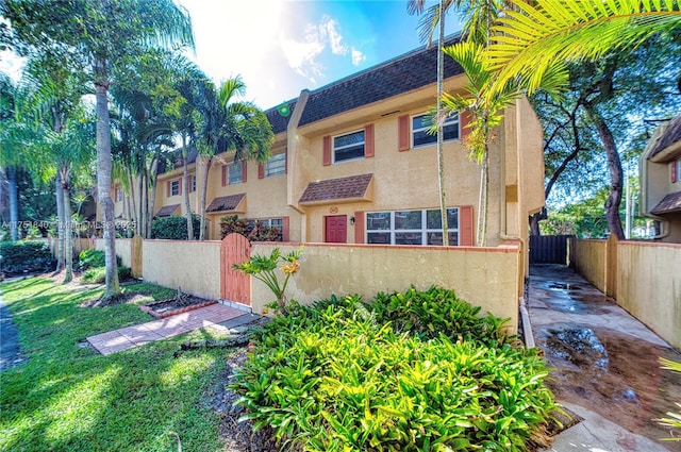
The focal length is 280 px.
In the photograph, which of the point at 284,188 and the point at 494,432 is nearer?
the point at 494,432

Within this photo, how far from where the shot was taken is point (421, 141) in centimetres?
899

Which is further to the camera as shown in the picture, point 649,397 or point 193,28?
point 193,28

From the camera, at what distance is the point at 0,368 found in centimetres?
461

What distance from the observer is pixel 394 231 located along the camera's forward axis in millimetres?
9555

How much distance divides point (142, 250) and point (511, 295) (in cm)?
1354

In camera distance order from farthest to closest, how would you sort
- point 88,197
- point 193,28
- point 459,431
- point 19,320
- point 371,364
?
point 88,197 > point 193,28 > point 19,320 > point 371,364 > point 459,431

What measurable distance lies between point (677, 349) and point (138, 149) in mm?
17896

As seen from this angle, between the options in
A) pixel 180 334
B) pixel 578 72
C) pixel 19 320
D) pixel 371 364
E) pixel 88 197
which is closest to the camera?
pixel 371 364

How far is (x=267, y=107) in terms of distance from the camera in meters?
14.0

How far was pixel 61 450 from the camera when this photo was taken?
9.17ft

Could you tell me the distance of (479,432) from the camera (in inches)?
98.8

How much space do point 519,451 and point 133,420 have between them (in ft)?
13.2

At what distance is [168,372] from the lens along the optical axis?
4.22 m

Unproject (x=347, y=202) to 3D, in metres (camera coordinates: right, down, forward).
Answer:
(0.25, -0.86, 10.12)

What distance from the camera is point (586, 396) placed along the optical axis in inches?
137

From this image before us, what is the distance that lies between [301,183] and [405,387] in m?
9.53

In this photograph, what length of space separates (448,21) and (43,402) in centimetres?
1145

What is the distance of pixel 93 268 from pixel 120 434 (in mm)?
13867

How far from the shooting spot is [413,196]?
8961 millimetres

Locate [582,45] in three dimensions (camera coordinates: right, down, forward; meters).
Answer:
(1.88, -1.40, 2.14)

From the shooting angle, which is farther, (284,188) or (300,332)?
(284,188)

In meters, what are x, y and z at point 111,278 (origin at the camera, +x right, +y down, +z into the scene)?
(-7.35, 1.67, 8.84)
